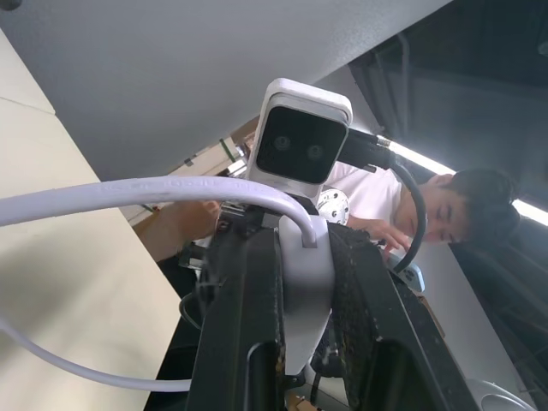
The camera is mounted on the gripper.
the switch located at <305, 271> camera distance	8.5 cm
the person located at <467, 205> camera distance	84.3 cm
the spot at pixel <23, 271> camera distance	32.1 cm
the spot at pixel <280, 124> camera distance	16.3 cm
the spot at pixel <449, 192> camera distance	86.2 cm
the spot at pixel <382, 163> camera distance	18.8 cm
